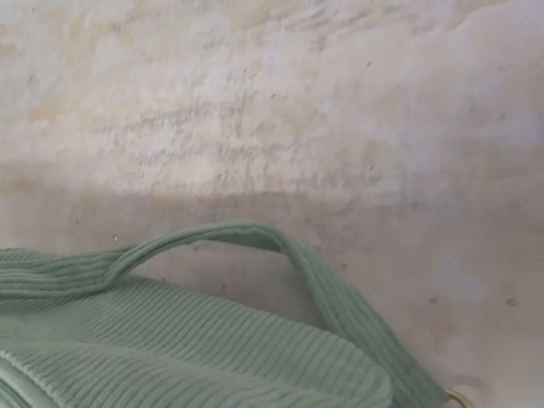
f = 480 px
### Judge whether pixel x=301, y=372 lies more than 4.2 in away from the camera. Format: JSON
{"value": true}

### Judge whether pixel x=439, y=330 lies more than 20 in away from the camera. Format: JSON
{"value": false}

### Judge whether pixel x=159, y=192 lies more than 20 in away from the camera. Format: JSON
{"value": false}

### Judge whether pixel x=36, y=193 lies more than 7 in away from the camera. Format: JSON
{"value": true}

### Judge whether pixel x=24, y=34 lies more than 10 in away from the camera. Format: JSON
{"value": true}

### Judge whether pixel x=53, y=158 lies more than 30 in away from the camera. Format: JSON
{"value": false}

